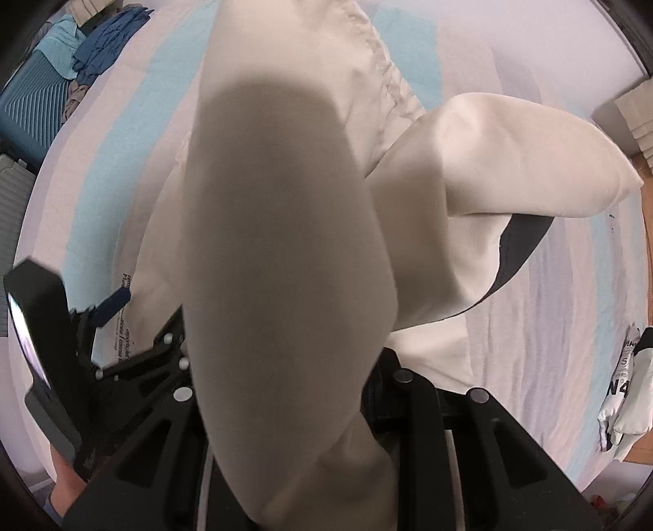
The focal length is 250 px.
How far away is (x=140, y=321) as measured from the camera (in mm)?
174

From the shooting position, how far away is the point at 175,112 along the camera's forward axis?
0.254 m

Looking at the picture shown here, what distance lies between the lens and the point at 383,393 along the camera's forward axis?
2.70 inches

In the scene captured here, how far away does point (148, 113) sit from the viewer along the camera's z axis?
0.821 ft

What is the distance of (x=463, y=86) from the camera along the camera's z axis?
0.968 feet

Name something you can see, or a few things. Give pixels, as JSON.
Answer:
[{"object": "white printed garment", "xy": [625, 392]}]

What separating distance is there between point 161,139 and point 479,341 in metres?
0.461

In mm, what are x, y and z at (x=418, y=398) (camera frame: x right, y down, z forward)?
(25, 38, 63)

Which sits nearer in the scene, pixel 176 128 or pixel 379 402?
pixel 379 402

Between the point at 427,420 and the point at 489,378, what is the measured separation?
0.246m

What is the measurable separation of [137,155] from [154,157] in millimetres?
38

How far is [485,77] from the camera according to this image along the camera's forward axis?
11.91 inches

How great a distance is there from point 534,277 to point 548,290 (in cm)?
3.6

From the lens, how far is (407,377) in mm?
72

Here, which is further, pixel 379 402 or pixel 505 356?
pixel 505 356

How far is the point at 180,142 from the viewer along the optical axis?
245mm

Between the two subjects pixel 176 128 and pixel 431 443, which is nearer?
pixel 431 443

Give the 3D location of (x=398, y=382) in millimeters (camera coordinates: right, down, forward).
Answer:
(20, 36, 70)
